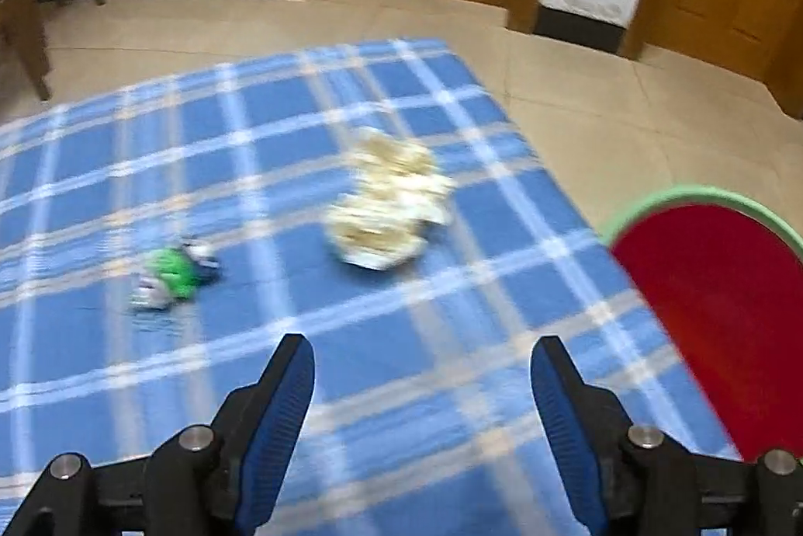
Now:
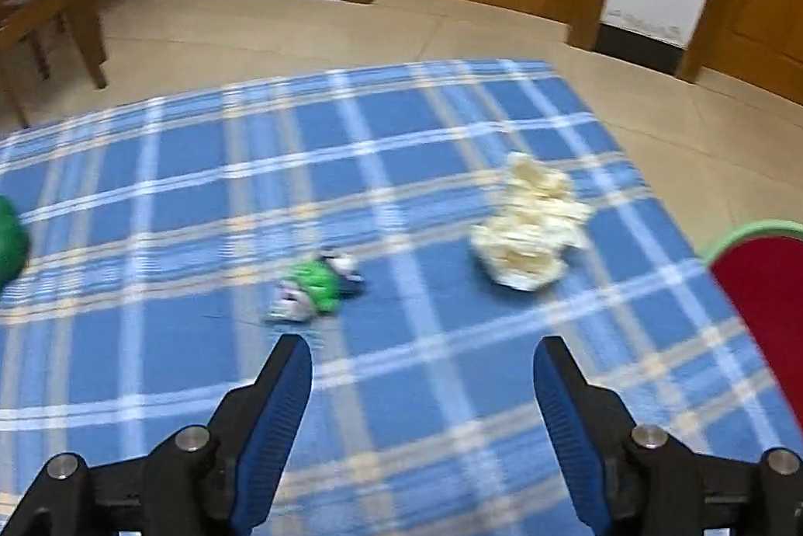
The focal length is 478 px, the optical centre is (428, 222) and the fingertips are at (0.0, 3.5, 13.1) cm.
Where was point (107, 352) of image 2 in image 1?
[3, 347]
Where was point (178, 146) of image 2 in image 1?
[74, 149]
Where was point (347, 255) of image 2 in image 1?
[207, 242]
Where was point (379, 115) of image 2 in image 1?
[259, 104]
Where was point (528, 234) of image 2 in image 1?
[372, 210]
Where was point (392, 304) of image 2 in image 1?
[247, 288]
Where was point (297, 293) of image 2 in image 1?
[154, 281]
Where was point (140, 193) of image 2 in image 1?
[39, 196]
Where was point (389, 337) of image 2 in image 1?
[243, 321]
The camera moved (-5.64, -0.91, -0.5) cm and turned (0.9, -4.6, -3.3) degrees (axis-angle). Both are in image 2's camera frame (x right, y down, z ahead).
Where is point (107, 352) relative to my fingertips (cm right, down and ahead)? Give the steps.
In image 1: (3, 347)
Lens distortion: too large to triangulate
Depth ≈ 20.1 cm
Right of the camera ≈ -16.7 cm
Down from the camera ≈ 6.8 cm
Offset = (right, down, depth) - fingertips = (-16.7, 6.8, 20.1) - (0.0, 3.5, 13.1) = (-16.7, 3.3, 7.0) cm
Between the fingers? no
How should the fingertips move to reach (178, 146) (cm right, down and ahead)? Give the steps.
In image 1: (74, 149)
Lens distortion: too large to triangulate
Depth ≈ 30.7 cm
Right of the camera ≈ -18.0 cm
Down from the camera ≈ -5.4 cm
Offset = (right, down, depth) - fingertips = (-18.0, -5.4, 30.7) - (0.0, 3.5, 13.1) = (-18.0, -8.9, 17.6) cm
Between the fingers? no
